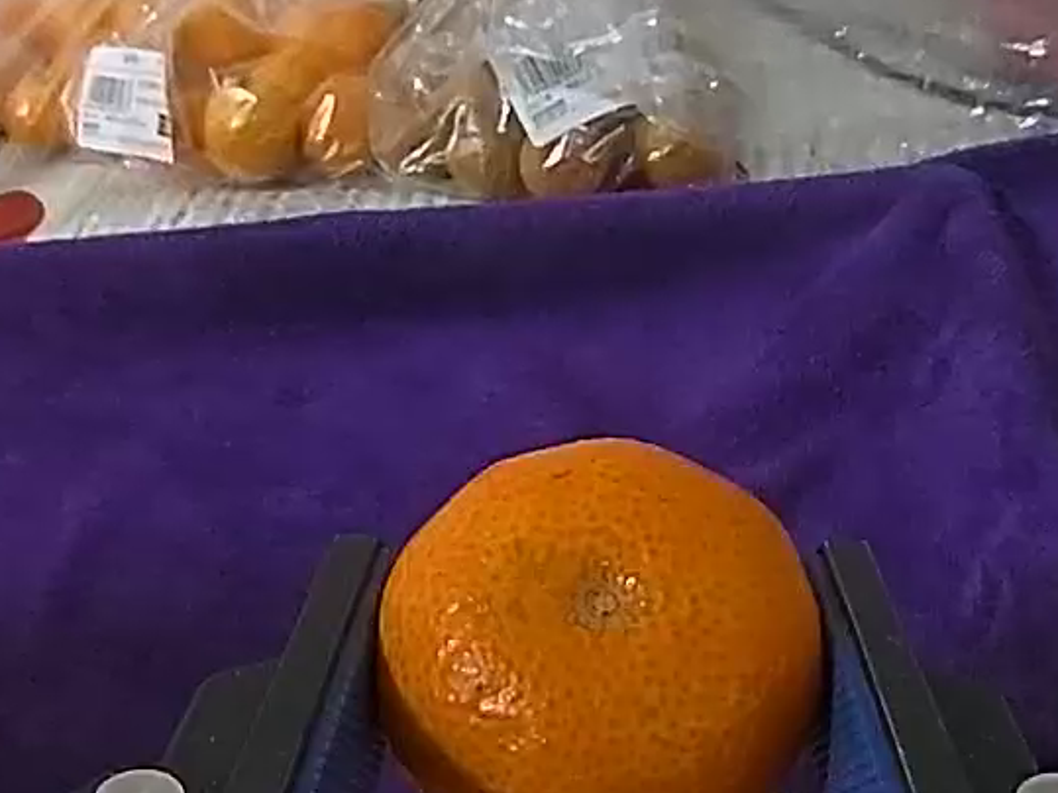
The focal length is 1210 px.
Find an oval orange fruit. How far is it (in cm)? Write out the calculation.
Position in the image: (603, 660)
Opposite edges: (379, 655), (821, 655)
Size in the image = 821 - 379 = 442 px
Actual size ~ 3.7 cm
Distance = focal length * actual size / size in the image = 1210 * 3.7 / 442 = 10.1 cm
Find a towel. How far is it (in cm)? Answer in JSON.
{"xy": [26, 491], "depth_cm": 28.6}
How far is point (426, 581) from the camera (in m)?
0.100
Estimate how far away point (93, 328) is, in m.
0.316
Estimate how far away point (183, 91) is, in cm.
37.7
